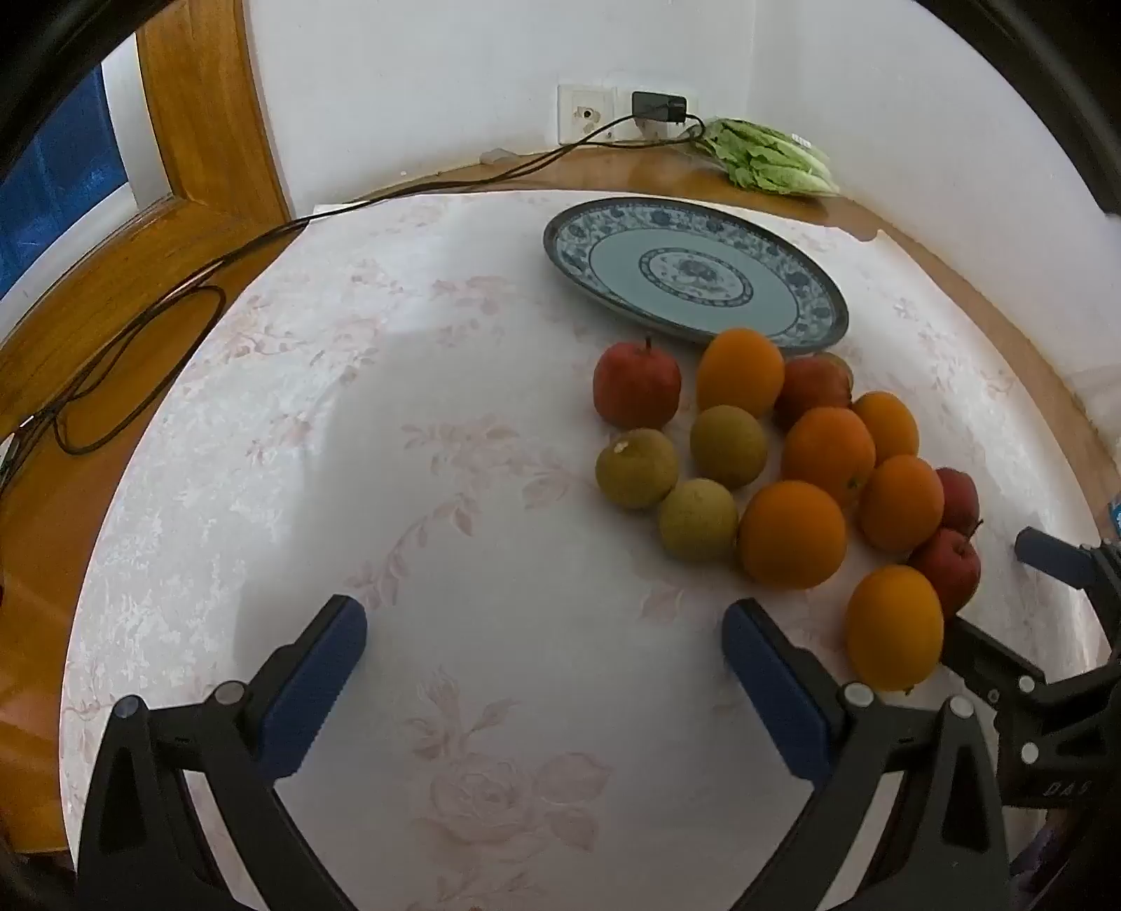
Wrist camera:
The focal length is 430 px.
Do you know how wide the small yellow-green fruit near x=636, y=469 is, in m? 0.024
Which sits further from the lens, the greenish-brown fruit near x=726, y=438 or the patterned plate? patterned plate
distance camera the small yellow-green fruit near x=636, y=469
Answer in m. 0.119
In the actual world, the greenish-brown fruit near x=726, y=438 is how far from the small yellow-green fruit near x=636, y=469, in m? 0.032
